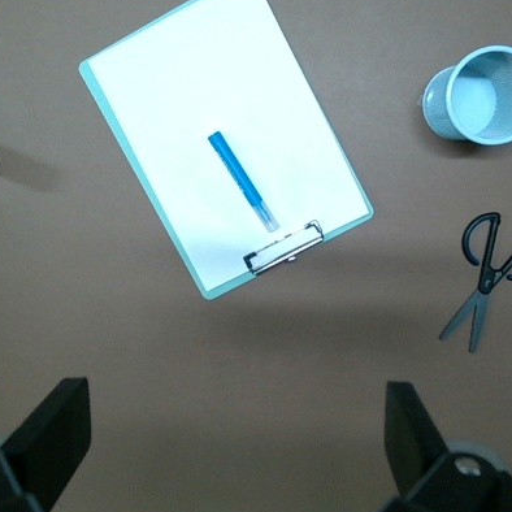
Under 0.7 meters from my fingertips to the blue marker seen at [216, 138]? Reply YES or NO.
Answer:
YES
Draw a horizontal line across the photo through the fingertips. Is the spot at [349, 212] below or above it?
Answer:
above
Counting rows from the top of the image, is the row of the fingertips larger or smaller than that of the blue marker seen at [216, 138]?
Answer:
larger
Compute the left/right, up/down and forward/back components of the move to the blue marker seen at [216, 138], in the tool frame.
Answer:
0.052 meters left, 0.094 meters up, 0.409 meters forward
